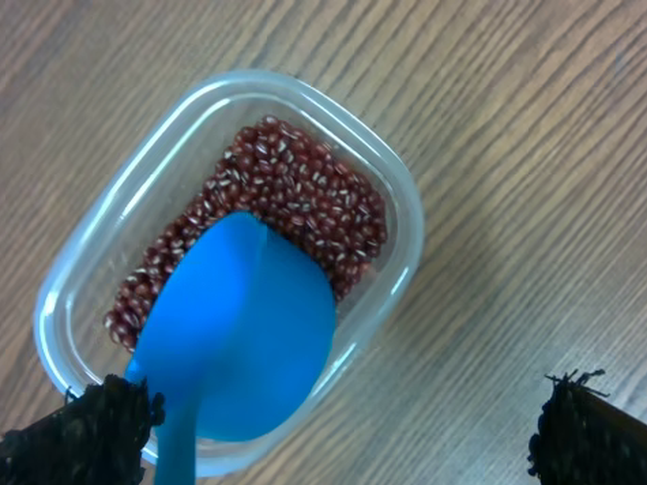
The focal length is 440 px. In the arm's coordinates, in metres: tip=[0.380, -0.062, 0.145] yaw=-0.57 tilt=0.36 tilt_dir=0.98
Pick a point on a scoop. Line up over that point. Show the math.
Scoop: at (255, 356)
Where the gripper would land: (349, 315)
Gap right in the picture ≈ -0.030 m
Gap up in the picture ≈ -0.004 m
Picture right, in the arm's axes = (cos(yaw), sin(yaw)) = (cos(-0.57), sin(-0.57)) = (0.842, -0.540)
Picture up, in the arm's axes = (-sin(yaw), cos(yaw)) = (0.540, 0.842)
Move = gap right × picture right + gap up × picture up = -0.030 × (0.842, -0.540) + (-0.004) × (0.540, 0.842) = (-0.027, 0.013) m
Target = tip + move = (0.380, -0.062) + (-0.027, 0.013) = (0.353, -0.049) m
Length of the move = √((-0.027)² + 0.013²) = 0.030 m
Already lined up (within 0.02 m)? 0.030 ≥ 0.02, so no
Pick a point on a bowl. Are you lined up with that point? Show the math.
Bowl: at (150, 191)
Where the gripper would land: (349, 315)
Gap right in the picture ≈ -0.082 m
Gap up in the picture ≈ 0.051 m
Picture right, in the arm's axes = (cos(yaw), sin(yaw)) = (cos(-0.57), sin(-0.57)) = (0.842, -0.540)
Picture up, in the arm's axes = (-sin(yaw), cos(yaw)) = (0.540, 0.842)
Move = gap right × picture right + gap up × picture up = -0.082 × (0.842, -0.540) + 0.051 × (0.540, 0.842) = (-0.042, 0.087) m
Target = tip + move = (0.380, -0.062) + (-0.042, 0.087) = (0.338, 0.025) m
Length of the move = √((-0.042)² + 0.087²) = 0.097 m
Lined up (within 0.02 m)? 0.097 ≥ 0.02, so no
